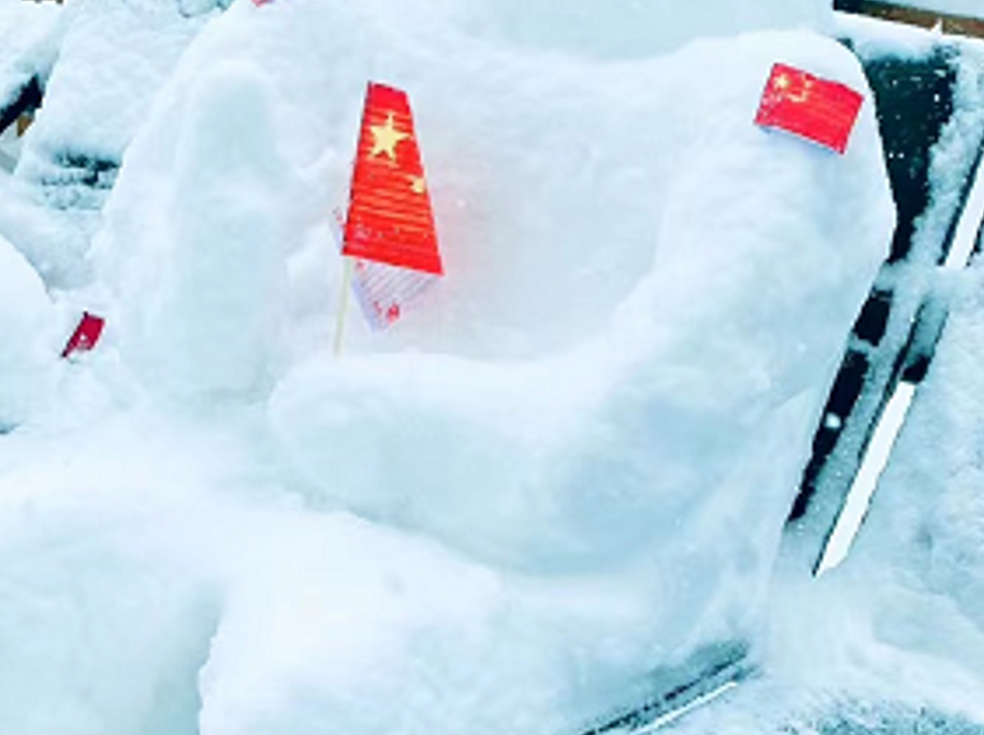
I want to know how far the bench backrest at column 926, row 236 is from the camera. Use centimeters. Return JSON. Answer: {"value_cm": 201.2}
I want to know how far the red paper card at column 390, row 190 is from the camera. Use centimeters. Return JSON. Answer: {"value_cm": 167.0}
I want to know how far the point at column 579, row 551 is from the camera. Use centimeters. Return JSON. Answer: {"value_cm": 158.0}
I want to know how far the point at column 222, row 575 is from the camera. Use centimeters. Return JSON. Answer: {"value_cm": 156.2}
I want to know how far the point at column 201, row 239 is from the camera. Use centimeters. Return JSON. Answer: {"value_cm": 163.3}
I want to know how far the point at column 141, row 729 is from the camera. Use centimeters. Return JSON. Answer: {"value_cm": 158.7}
